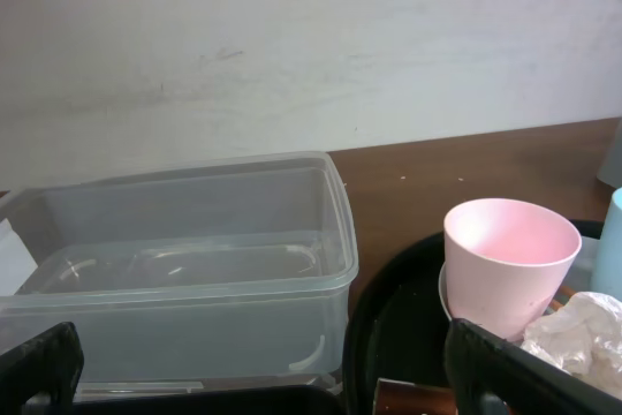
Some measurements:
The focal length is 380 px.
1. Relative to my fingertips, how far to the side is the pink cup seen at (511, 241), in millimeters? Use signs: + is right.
208
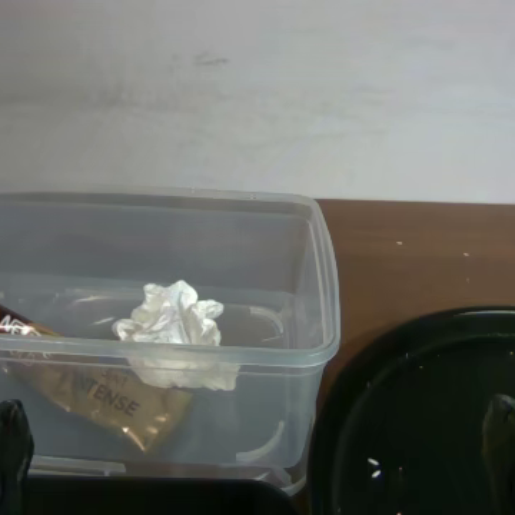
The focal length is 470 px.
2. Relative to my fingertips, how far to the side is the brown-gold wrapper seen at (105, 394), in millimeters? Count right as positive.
-81
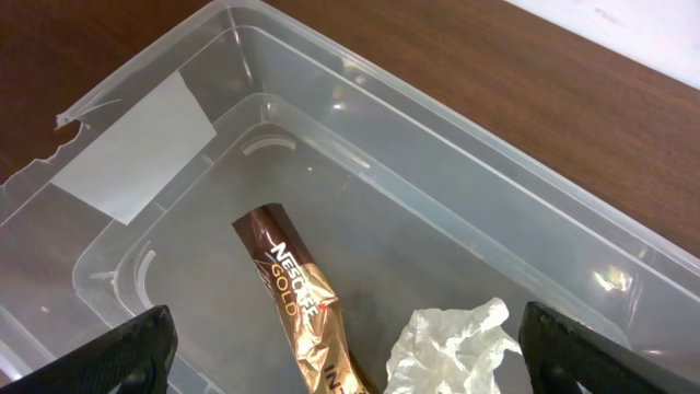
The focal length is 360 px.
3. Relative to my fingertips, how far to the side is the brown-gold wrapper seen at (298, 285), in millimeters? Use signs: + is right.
-31
